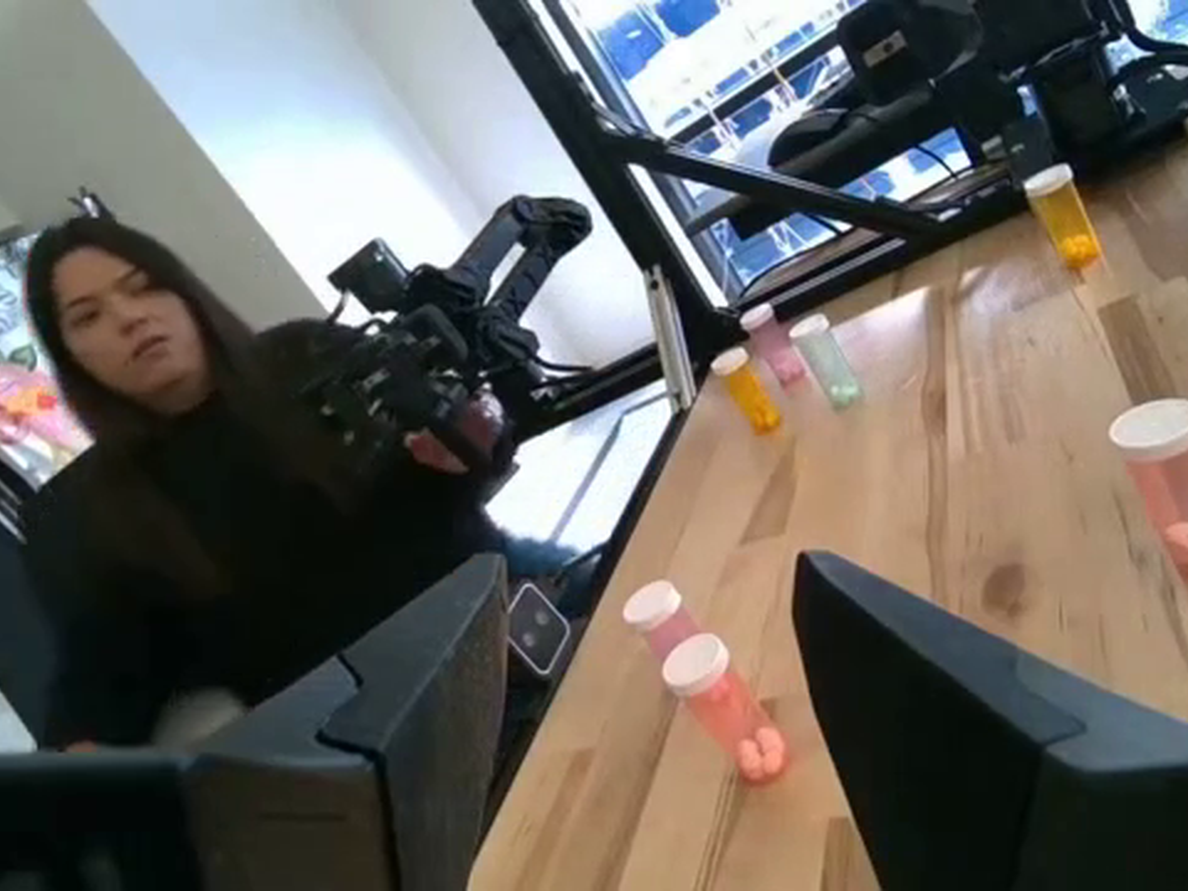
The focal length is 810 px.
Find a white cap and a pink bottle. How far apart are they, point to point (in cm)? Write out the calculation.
White cap: pixel (1162, 429), depth ≈ 26.5 cm
Pink bottle: pixel (701, 679), depth ≈ 30.6 cm
Difference in the image plane ≈ 17.5 cm
Depth difference = 30.6 - 26.5 = 4.1 cm
Distance = sqrt(difference in the image plane^2 + depth difference^2) = sqrt(17.5^2 + 4.1^2) = 18.0 cm
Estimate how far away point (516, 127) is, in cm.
346.3
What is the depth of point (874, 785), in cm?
8.4
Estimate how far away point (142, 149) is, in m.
2.847
